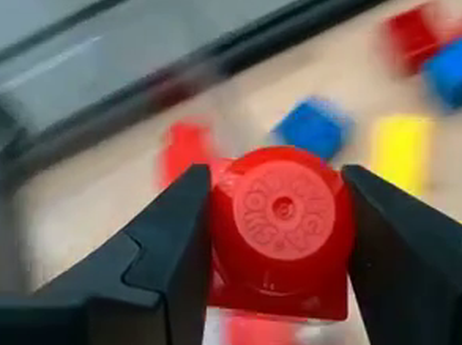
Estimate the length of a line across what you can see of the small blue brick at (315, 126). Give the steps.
Actual span ~ 3.3 cm
Edges: (289, 115), (344, 139)
Span in the image = sqrt((344 - 289)**2 + (139 - 115)**2) = 60 px
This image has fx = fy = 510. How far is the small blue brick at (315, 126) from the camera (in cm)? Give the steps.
Depth = focal length * actual span / span in the image = 510 * 3.3 / 60 = 28.1 cm
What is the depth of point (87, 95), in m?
0.35
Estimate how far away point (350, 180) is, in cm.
9.6
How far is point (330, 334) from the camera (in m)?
0.25
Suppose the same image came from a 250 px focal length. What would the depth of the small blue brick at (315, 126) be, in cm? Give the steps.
Depth = focal length * actual span / span in the image = 250 * 3.3 / 60 = 13.8 cm
